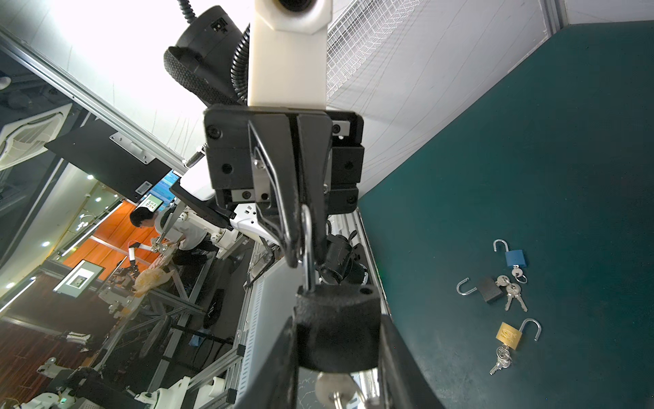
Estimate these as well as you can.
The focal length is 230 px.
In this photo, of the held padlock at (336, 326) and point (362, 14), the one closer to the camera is the held padlock at (336, 326).
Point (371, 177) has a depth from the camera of 31.5 in.
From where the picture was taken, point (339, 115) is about 6.5 in away.
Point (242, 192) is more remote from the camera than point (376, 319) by 3.0 in.
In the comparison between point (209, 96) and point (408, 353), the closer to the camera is point (408, 353).
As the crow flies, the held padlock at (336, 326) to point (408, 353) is 1.0 in.
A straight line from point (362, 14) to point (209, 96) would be 20.4 in long.
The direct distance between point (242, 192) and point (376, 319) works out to 4.7 in.
